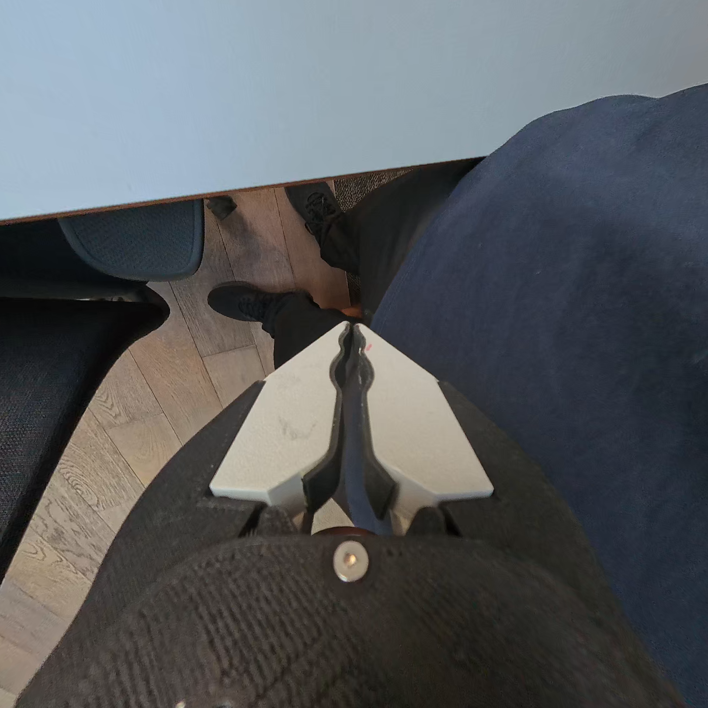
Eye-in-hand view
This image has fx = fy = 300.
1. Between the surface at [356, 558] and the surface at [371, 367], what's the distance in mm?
59 millimeters
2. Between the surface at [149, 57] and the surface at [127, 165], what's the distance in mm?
42 millimeters
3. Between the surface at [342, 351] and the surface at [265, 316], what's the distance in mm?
714 millimeters
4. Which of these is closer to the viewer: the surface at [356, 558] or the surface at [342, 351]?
The surface at [356, 558]
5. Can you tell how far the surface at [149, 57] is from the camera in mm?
120 millimeters
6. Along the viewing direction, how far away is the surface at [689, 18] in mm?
194 millimeters
